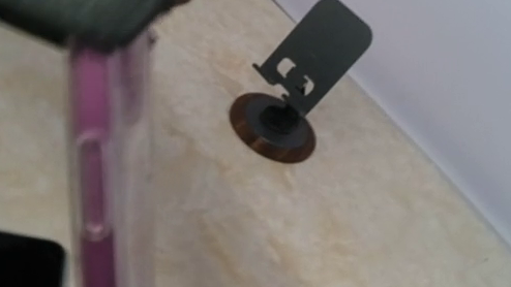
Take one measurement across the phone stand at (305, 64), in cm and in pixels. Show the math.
Actual size ≈ 15.8 cm
Endpoints: (258, 153), (339, 2)
Apparent size = sqrt((339 - 258)^2 + (153 - 2)^2) = 171 px
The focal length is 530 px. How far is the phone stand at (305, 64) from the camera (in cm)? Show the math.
Depth = focal length * actual size / apparent size = 530 * 15.8 / 171 = 49.0 cm
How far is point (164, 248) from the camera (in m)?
0.379
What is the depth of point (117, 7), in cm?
8.7
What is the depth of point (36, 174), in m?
0.378
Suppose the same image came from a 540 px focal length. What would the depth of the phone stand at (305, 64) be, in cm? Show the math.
Depth = focal length * actual size / apparent size = 540 * 15.8 / 171 = 49.9 cm
